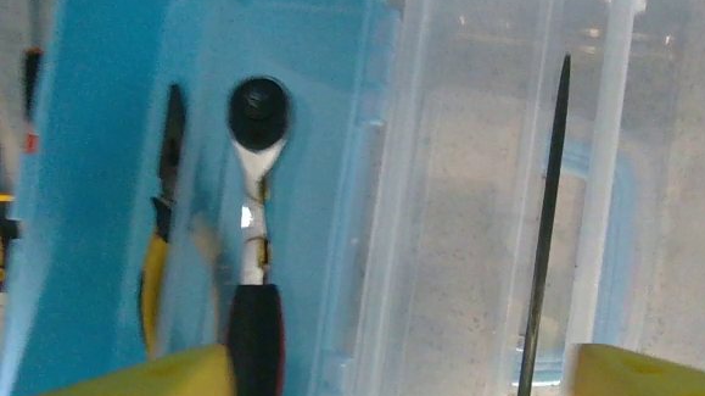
Q1. With focus locked on the lid at column 463, row 201, does the yellow-and-black handle at column 538, row 262 sit in front of the focus or behind the focus?
A1. in front of the focus

Q2. If you numbered the black-handled ratchet at column 253, row 273 and the lid at column 463, row 201 from right to left, which would get number 1: the black-handled ratchet at column 253, row 273 or the lid at column 463, row 201?
A2. the lid

